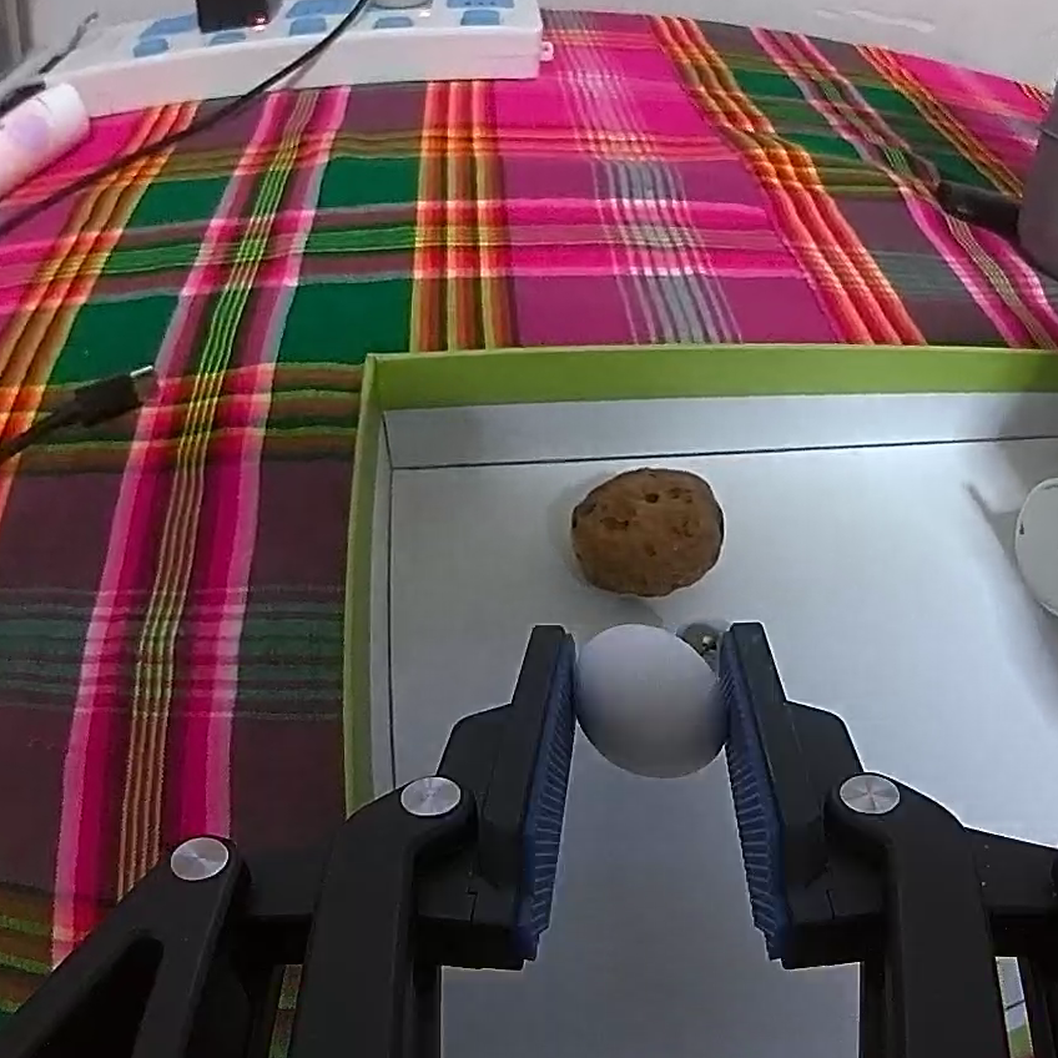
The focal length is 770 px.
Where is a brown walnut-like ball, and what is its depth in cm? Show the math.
Pixel: (641, 530)
Opposite edges: (572, 532), (723, 532)
Apparent size = 723 − 572 = 151 px
Physical size ≈ 2.9 cm
Depth = focal length × physical size / apparent size = 770 × 2.9 / 151 = 14.8 cm
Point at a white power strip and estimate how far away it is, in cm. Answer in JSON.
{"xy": [468, 29], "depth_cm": 30.3}
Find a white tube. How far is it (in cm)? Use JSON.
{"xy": [53, 120], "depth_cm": 22.9}
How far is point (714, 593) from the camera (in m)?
0.161
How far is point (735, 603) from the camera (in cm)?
16.0
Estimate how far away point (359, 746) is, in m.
0.100
